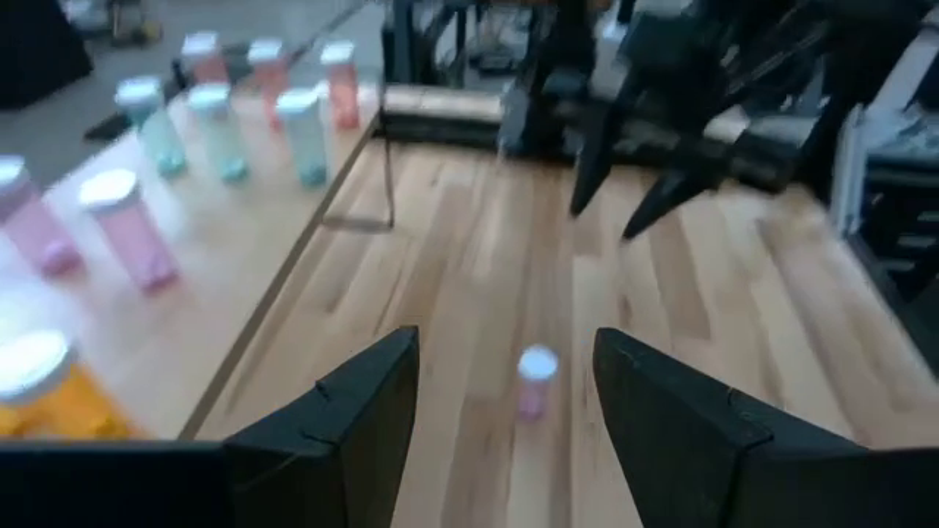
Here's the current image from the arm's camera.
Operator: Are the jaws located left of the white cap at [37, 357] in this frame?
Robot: no
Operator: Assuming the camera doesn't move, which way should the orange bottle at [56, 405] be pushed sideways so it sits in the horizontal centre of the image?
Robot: right
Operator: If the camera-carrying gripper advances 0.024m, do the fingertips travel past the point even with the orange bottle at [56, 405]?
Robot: no
